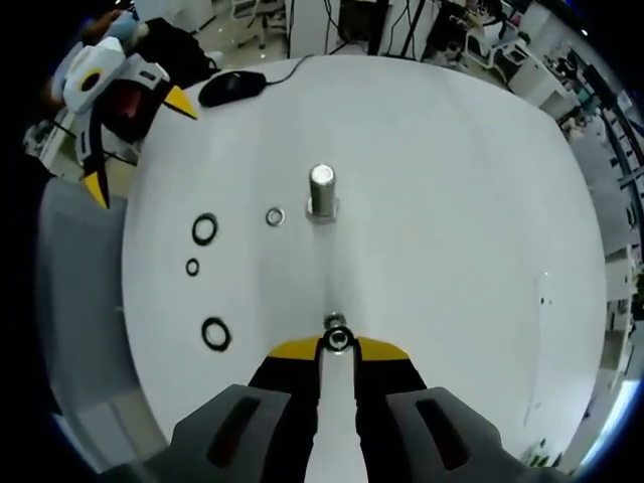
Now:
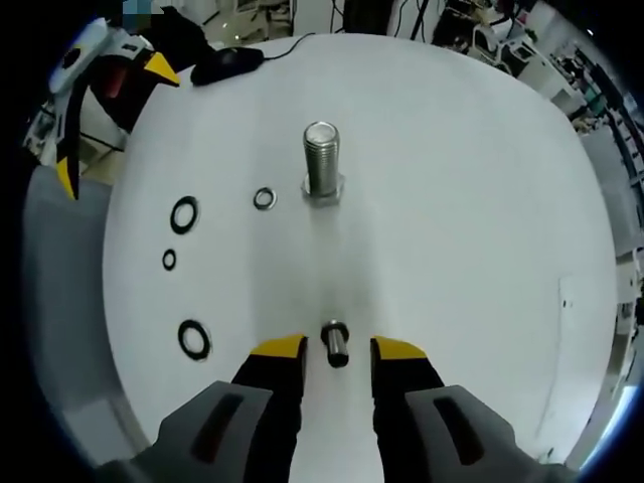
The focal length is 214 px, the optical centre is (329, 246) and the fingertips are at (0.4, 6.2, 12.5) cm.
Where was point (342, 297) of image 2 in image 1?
[340, 301]
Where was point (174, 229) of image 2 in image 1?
[196, 241]
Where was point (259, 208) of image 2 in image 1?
[270, 225]
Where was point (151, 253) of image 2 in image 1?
[175, 261]
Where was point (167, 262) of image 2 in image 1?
[190, 269]
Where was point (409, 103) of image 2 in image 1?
[396, 125]
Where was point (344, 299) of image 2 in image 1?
[341, 303]
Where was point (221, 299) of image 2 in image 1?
[241, 299]
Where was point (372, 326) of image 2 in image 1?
[364, 325]
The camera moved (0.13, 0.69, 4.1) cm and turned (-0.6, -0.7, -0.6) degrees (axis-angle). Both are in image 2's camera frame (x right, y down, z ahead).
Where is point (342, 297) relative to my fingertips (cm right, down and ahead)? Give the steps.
In image 1: (340, 301)
Lens distortion: small
With the camera's turn undone = (340, 301) rotated by (0.6, 0.7, 0.6) degrees = (342, 299)
Disparity in y = 299 - 297 = 2 px, too small to triangulate
Estimated depth ≈ 14.9 cm
Right of the camera = (x - centre x) · depth / focal length = (342 - 329) · 14.9 / 214 = 0.9 cm
Down from the camera = (y - centre y) · depth / focal length = (297 - 246) · 14.9 / 214 = 3.6 cm
Offset = (right, down, depth) - fingertips = (0.9, 3.6, 14.9) - (0.4, 6.2, 12.5) = (0.5, -2.6, 2.4) cm
Would the fingertips close on that exact spot? no
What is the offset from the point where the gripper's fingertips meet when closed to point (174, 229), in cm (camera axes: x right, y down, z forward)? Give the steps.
In image 1: (196, 241)
Lens distortion: too large to triangulate
Estimated depth ≈ 15.7 cm
Right of the camera ≈ -14.1 cm
Down from the camera ≈ -1.5 cm
Offset = (right, down, depth) - fingertips = (-14.1, -1.5, 15.7) - (0.4, 6.2, 12.5) = (-14.5, -7.7, 3.2) cm
Would the fingertips close on that exact spot? no
